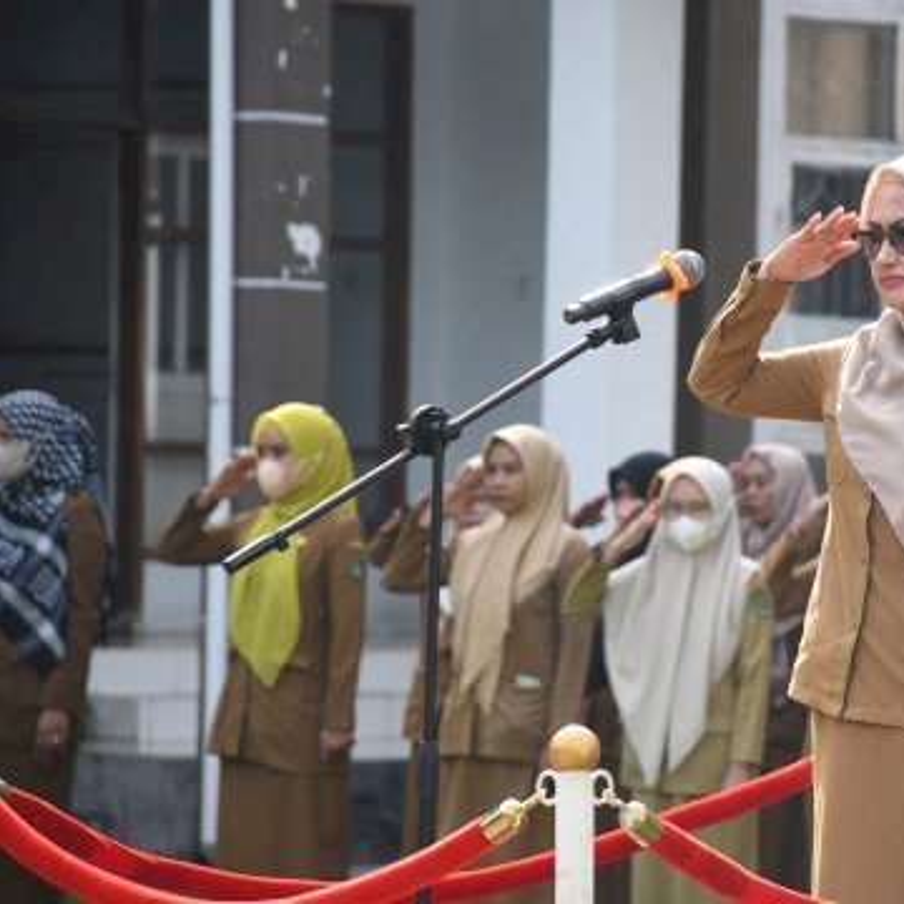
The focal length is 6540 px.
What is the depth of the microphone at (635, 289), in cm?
1209.4
